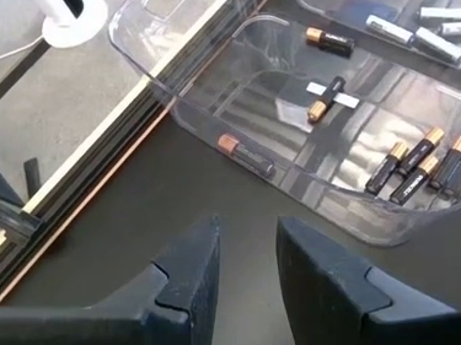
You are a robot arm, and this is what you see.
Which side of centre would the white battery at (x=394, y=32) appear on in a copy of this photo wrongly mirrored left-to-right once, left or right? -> Left.
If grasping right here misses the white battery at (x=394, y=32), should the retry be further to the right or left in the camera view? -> Right.
